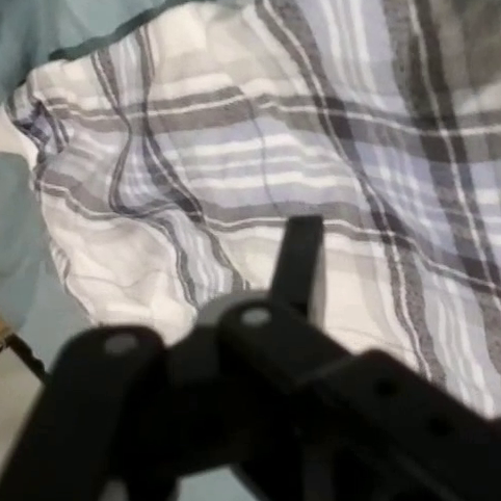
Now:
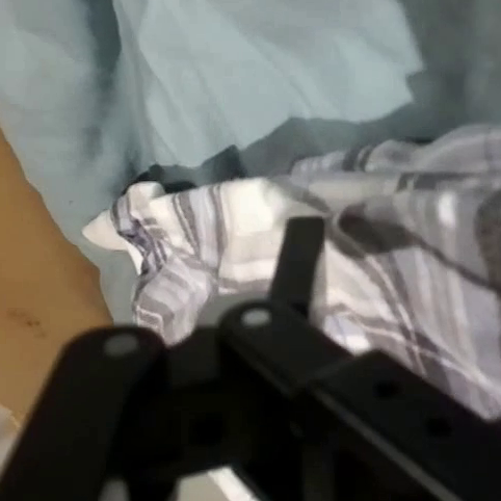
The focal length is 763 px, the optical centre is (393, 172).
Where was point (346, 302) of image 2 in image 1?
[272, 86]
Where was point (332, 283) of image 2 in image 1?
[261, 68]
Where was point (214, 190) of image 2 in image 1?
[140, 31]
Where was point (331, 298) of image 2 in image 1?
[258, 88]
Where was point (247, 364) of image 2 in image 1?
on the gripper
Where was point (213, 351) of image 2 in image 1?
on the gripper
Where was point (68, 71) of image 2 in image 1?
out of view
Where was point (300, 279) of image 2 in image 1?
on the gripper
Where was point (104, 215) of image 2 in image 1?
out of view
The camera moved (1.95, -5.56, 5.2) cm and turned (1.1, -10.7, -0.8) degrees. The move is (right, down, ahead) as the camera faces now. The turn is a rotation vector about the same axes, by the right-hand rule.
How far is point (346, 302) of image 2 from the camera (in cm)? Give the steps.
In image 1: (272, 86)
Lens distortion: small
With the camera's turn undone = (272, 86) rotated by (-1.1, 10.7, 0.8) degrees = (417, 101)
Parallax in y = 101 - 302 = -201 px
Pixels from centre = 101 - 172 = -71 px
Depth = (focal length * move down - pixels from centre * move ahead) / parallax = (763 * (-5.56) - (-71) * 5.2) / (-201) = (-4242.28 - (-369.2)) / (-201) = -3873.08 / (-201) = 19.3 cm
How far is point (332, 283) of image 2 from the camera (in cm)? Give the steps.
In image 1: (261, 68)
Lens distortion: small
With the camera's turn undone = (261, 68) rotated by (-1.1, 10.7, 0.8) degrees = (406, 83)
Parallax in y = 83 - 283 = -200 px
Pixels from centre = 83 - 172 = -89 px
Depth = (focal length * move down - pixels from centre * move ahead) / parallax = (763 * (-5.56) - (-89) * 5.2) / (-200) = (-4242.28 - (-462.8)) / (-200) = -3779.48 / (-200) = 18.9 cm
